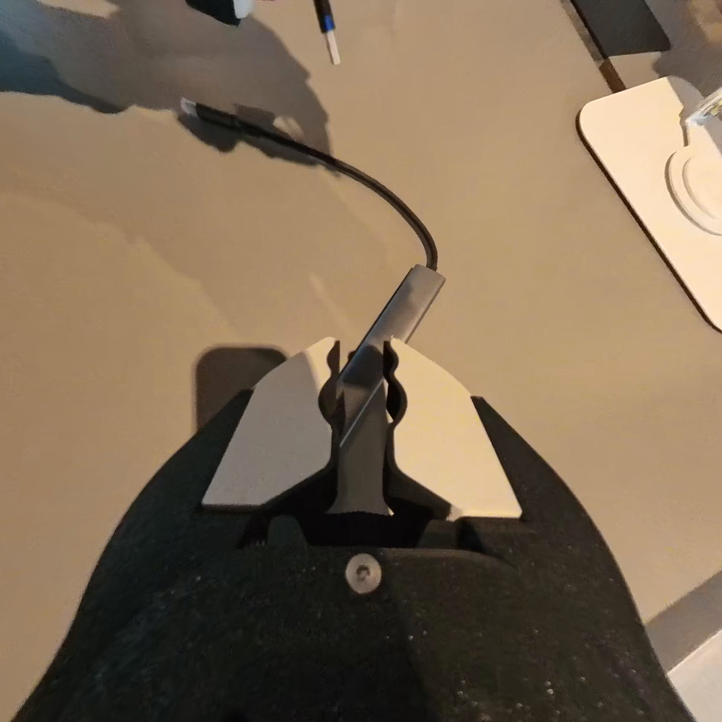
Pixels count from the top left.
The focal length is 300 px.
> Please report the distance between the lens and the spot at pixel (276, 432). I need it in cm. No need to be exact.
8 centimeters
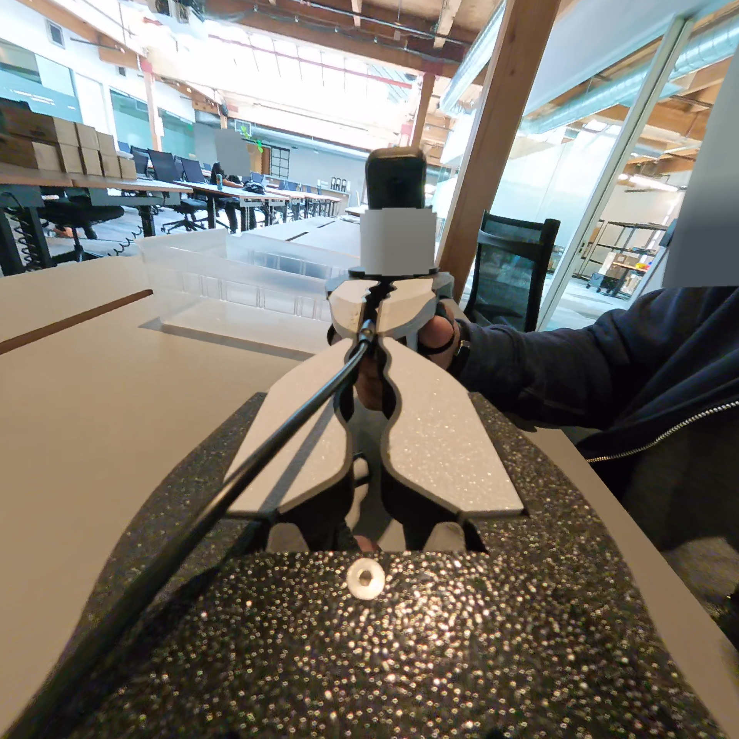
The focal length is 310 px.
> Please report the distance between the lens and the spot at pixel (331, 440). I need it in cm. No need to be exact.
8 centimeters
